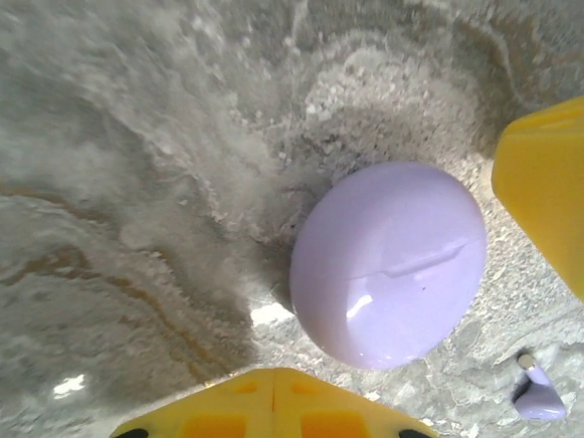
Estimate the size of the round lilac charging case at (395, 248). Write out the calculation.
True size ≈ 4.6 cm
Edge pixels: (329, 353), (445, 172)
Apparent size = √((445 - 329)² + (353 - 172)²) = 215 px
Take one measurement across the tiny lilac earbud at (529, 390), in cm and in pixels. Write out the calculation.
True size ≈ 1.7 cm
Edge pixels: (513, 400), (550, 380)
Apparent size = √((550 - 513)² + (400 - 380)²) = 42 px
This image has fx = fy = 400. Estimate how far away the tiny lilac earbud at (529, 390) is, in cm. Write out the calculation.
Distance from the camera = focal length · true size / apparent size = 400 · 1.7 / 42 = 16.2 cm
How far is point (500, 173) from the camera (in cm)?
9.7
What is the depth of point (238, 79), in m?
0.076
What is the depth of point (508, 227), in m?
0.122
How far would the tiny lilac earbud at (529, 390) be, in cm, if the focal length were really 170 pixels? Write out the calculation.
Distance from the camera = focal length · true size / apparent size = 170 · 1.7 / 42 = 6.9 cm
